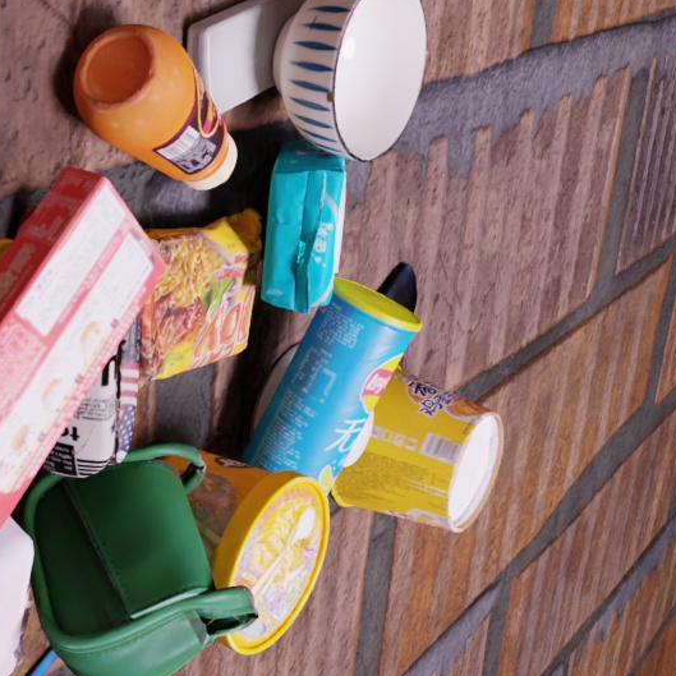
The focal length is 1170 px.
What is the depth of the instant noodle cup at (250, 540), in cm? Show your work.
Edges: (250, 466), (250, 655)
Physical size ≈ 12.4 cm
Apparent size = 655 − 466 = 189 px
Distance from the camera = focal length × physical size ÷ apparent size = 1170 × 12.4 ÷ 189 = 76.8 cm
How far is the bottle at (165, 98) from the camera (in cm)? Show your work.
Edges: (75, 66), (237, 155)
Physical size ≈ 10.6 cm
Apparent size = √((237 − 75)² + (155 − 66)²) = 185 px
Distance from the camera = focal length × physical size ÷ apparent size = 1170 × 10.6 ÷ 185 = 67.0 cm
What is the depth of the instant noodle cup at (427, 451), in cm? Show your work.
Edges: (453, 393), (399, 518)
Physical size ≈ 11.9 cm
Apparent size = √((453 − 399)² + (518 − 393)²) = 136 px
Distance from the camera = focal length × physical size ÷ apparent size = 1170 × 11.9 ÷ 136 = 102.4 cm
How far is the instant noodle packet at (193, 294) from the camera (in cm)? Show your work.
Edges: (256, 211), (145, 377)
Physical size ≈ 12.7 cm
Apparent size = √((256 − 145)² + (377 − 211)²) = 200 px
Distance from the camera = focal length × physical size ÷ apparent size = 1170 × 12.7 ÷ 200 = 74.3 cm
